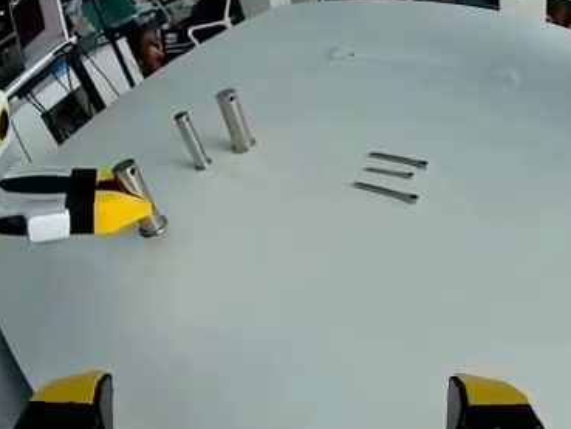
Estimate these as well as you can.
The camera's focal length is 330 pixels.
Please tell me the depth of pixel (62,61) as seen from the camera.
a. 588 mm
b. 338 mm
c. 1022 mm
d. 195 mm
a.
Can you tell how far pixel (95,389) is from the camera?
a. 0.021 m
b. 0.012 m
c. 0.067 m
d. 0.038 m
c.
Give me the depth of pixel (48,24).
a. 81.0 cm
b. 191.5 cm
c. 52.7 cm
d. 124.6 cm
c.
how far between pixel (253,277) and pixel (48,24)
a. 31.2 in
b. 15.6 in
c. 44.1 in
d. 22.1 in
a.
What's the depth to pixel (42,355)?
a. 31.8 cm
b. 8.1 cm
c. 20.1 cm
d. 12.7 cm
c.
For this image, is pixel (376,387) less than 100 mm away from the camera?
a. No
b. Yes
a.
